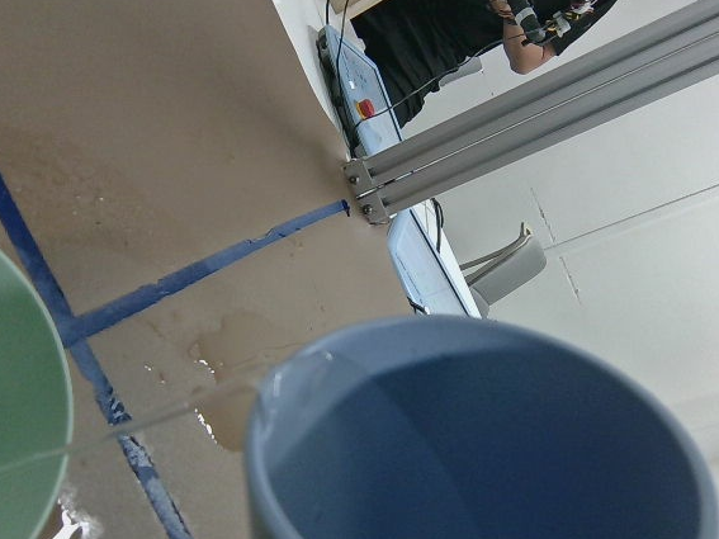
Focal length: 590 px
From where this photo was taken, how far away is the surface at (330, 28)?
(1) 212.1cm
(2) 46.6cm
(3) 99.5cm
(3)
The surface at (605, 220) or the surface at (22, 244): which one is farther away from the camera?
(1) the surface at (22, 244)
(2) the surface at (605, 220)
(2)
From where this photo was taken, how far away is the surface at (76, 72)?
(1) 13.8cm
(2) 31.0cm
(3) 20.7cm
(2)
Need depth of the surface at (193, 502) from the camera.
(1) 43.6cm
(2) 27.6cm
(2)
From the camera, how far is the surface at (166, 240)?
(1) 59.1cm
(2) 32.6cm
(2)
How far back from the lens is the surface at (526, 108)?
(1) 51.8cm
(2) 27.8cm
(1)
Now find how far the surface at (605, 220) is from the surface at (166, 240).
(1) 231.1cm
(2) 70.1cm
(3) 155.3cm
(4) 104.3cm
(1)
